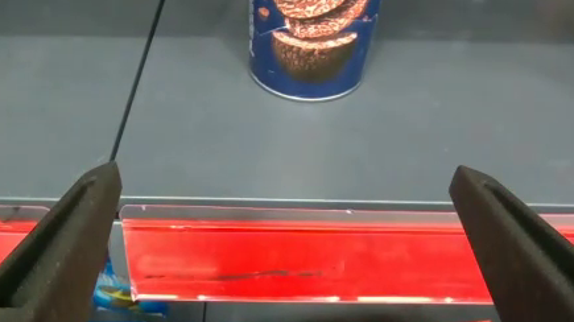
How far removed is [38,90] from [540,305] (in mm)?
250

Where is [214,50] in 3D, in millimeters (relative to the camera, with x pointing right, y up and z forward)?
(-45, 67, 264)

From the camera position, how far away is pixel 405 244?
0.19m

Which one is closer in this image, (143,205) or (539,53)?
(143,205)

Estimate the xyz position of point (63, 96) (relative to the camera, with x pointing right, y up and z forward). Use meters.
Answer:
(-0.123, 0.035, 0.232)

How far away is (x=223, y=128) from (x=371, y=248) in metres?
0.09

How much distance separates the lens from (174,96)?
235 millimetres

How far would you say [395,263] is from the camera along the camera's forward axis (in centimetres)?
19.5

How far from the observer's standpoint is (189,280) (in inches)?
7.91

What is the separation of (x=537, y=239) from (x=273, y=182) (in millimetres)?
117

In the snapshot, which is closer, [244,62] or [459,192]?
[459,192]

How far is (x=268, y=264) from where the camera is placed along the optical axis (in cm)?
19.6

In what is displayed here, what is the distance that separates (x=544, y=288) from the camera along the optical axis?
8.6cm

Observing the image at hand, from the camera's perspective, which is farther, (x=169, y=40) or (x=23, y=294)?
(x=169, y=40)

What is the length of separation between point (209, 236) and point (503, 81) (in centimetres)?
18.7

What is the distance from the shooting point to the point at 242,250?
19.2 centimetres

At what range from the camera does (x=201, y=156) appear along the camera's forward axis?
206 mm

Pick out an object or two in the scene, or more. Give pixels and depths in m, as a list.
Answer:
- blue can (313, 27): 0.207 m
